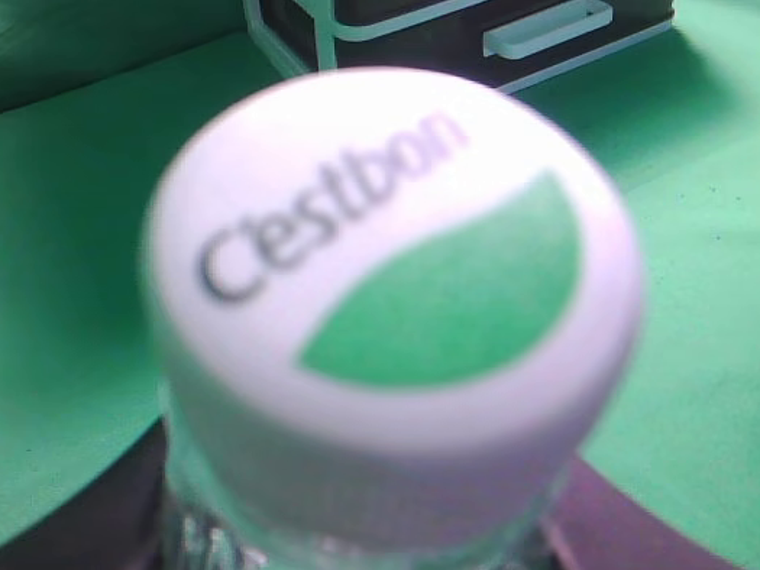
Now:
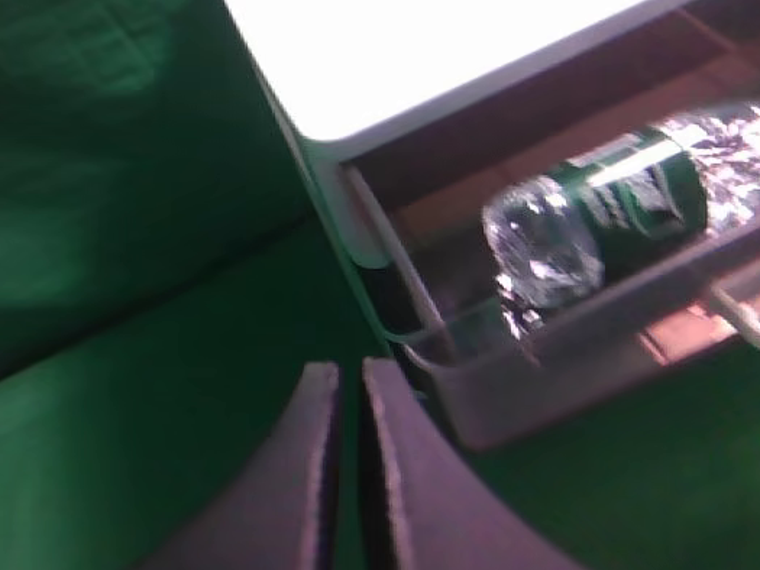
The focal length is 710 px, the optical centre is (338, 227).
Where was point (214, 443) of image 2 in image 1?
[130, 185]
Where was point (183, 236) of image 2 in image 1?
[107, 13]
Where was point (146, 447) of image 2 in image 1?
[52, 191]
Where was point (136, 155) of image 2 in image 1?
out of view
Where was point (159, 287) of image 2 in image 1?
[74, 71]
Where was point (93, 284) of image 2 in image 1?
[4, 42]
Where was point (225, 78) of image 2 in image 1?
out of view
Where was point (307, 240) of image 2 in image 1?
[233, 50]
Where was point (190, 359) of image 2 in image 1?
[104, 129]
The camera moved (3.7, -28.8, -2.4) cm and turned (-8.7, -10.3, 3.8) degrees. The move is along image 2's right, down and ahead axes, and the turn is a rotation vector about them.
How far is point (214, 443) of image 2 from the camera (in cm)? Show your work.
Same point in image 1: (130, 185)
Lens distortion: small
Corrected for the turn = (130, 185) rotated by (8.7, 10.3, -3.8) degrees = (255, 88)
Shift in y = 88 - 443 = -355 px
Pixels from centre = 88 - 227 = -139 px
Depth = (focal length * move down - pixels from centre * move ahead) / shift = (710 * (-28.8) - (-139) * (-2.4)) / (-355) = (-20448 - 333.6) / (-355) = -20781.6 / (-355) = 58.5 cm
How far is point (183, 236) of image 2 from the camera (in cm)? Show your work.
Same point in image 1: (107, 13)
Lens distortion: small
Corrected for the turn = (107, 13) rotated by (8.7, 10.3, -3.8) degrees = (216, -87)
Shift in y = -87 - 236 = -323 px
Pixels from centre = -87 - 227 = -314 px
Depth = (focal length * move down - pixels from centre * move ahead) / shift = (710 * (-28.8) - (-314) * (-2.4)) / (-323) = (-20448 - 753.6) / (-323) = -21201.6 / (-323) = 65.6 cm
